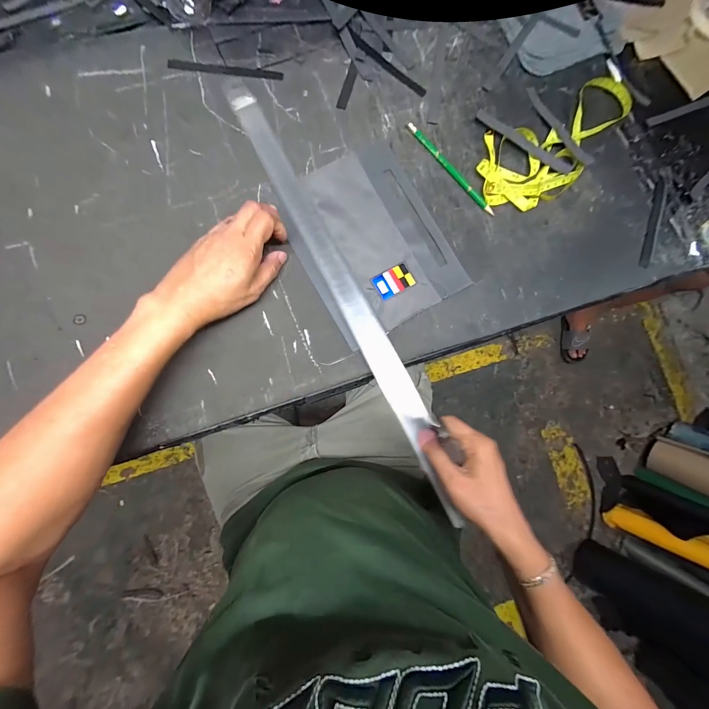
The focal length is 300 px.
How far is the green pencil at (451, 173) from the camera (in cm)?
39.0
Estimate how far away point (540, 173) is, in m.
0.398
